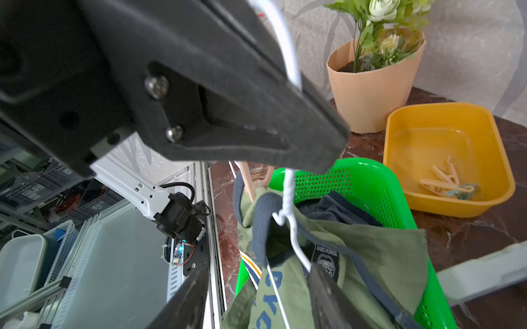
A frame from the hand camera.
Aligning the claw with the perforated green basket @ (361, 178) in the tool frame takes 20.6 centimeters to the right and 10.0 centimeters down.
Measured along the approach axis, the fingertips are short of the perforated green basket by 26.1 centimeters.
